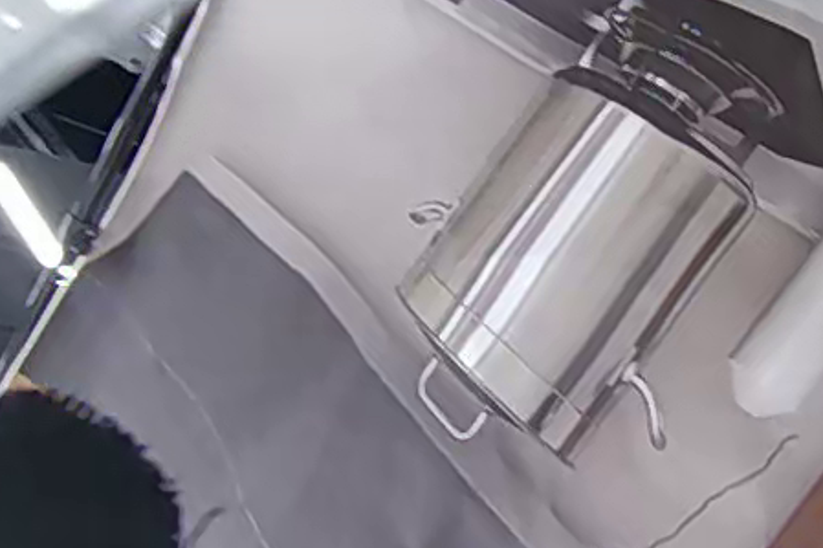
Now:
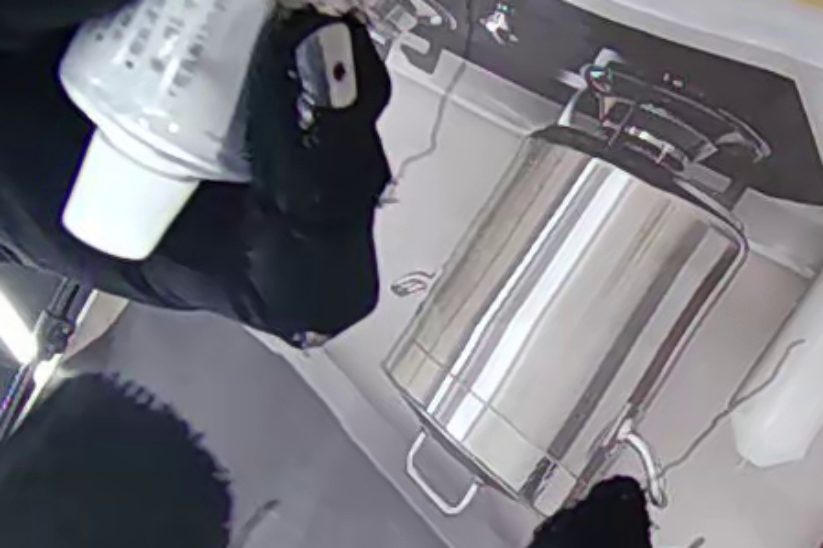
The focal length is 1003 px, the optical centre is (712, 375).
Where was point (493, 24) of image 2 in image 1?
out of view
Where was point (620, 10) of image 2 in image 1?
out of view
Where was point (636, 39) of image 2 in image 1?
out of view
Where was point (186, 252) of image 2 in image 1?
moved
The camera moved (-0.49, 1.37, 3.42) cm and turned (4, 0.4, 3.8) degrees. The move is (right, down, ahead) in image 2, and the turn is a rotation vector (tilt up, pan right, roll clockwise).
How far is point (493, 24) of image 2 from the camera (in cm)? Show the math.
In image 1: out of view, so can't triangulate
Depth by eye ≈ 80.3 cm
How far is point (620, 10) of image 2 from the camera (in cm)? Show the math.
In image 1: out of view, so can't triangulate
Depth by eye ≈ 72.2 cm
